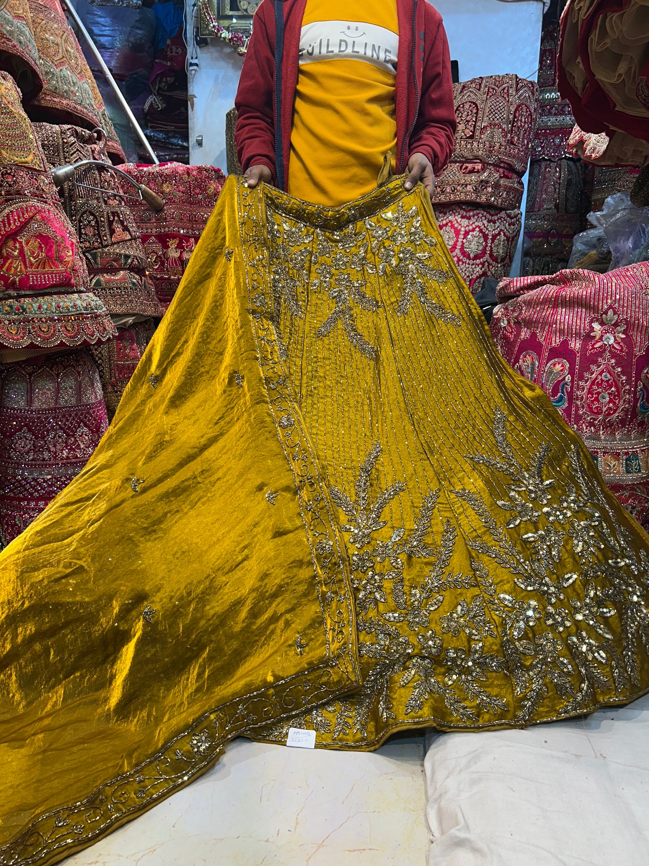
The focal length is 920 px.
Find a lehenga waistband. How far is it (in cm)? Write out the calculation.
Position in the image: (337, 213)
Edge pixels: (276, 211), (406, 194)
Size in pixels = √((406 - 276)² + (211 - 194)²) = 131 px
Actual size ≈ 30.0 cm
Depth = focal length × actual size / size in pixels = 920 × 30.0 / 131 = 210.7 cm
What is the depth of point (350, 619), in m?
1.649
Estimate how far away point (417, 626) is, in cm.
165.0
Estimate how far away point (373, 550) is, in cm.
171.7
